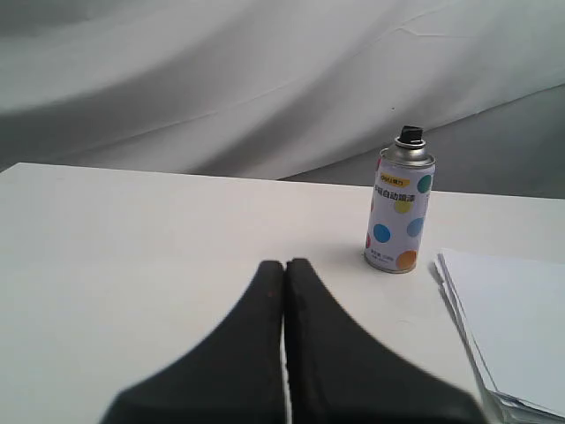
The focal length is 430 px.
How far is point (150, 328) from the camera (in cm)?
39.9
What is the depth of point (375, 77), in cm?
88.5
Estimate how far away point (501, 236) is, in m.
0.582
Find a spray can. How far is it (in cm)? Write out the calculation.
Pixel: (404, 165)
Edge pixels: (385, 270), (413, 127)
Size in the image = √((413 − 385)² + (270 − 127)²) = 146 px
Real size ≈ 16.1 cm
Distance = focal length × real size / size in the image = 430 × 16.1 / 146 = 47.4 cm
